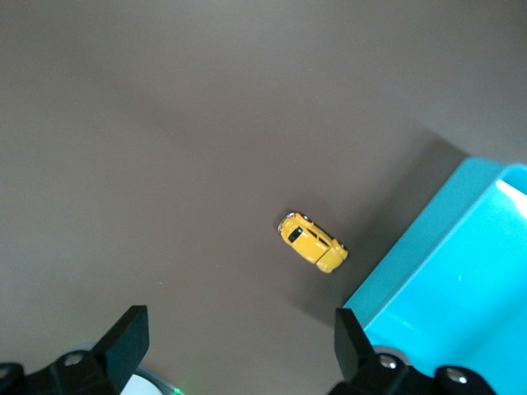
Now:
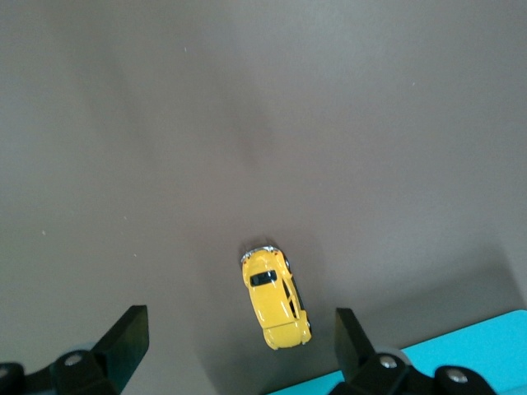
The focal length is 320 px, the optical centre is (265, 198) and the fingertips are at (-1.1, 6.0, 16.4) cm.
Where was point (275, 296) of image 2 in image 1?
[309, 241]
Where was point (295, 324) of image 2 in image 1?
[331, 250]
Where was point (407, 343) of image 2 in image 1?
[410, 220]
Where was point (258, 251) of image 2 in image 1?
[284, 220]
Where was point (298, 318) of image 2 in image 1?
[331, 245]
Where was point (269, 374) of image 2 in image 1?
[339, 289]
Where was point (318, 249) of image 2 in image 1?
[319, 198]
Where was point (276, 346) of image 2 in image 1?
[330, 270]
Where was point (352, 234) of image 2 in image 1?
[333, 177]
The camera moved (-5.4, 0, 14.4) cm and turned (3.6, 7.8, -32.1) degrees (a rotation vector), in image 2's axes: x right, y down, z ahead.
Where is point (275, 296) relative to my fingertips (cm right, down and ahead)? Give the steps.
Same point in image 1: (309, 241)
Lens distortion: small
With the camera's turn undone = (309, 241) rotated by (-3.6, -7.8, 32.1) degrees = (232, 266)
Parallax in x = 232 − 275 = -43 px
Pixels from centre = 232 − 265 = -33 px
Depth = (focal length × move right − pixels from centre × move ahead) / parallax = (320 × (-5.4) − (-33) × 14.4) / (-43) = (-1728 − (-475.2)) / (-43) = -1252.8 / (-43) = 29.1 cm
Right of the camera = (x − centre x) × depth / focal length = (275 − 265) × 29.1 / 320 = 0.9 cm
Down from the camera = (y − centre y) × depth / focal length = (296 − 198) × 29.1 / 320 = 8.9 cm
Offset = (right, down, depth) − fingertips = (0.9, 8.9, 29.1) − (-1.1, 6.0, 16.4) = (2.0, 2.9, 12.7) cm
Between the fingers? no
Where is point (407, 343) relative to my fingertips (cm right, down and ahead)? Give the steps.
Same point in image 1: (410, 220)
Lens distortion: small
With the camera's turn undone = (410, 220) rotated by (-3.6, -7.8, 32.1) degrees = (326, 298)
Parallax in x = 326 − 407 = -81 px
Pixels from centre = 326 − 265 = 61 px
Depth = (focal length × move right − pixels from centre × move ahead) / parallax = (320 × (-5.4) − 61 × 14.4) / (-81) = (-1728 − 878.4) / (-81) = -2606.4 / (-81) = 32.2 cm
Right of the camera ≈ 14.4 cm
Down from the camera ≈ 14.8 cm
Offset = (right, down, depth) − fingertips = (14.4, 14.8, 32.2) − (-1.1, 6.0, 16.4) = (15.5, 8.8, 15.8) cm
Between the fingers? no
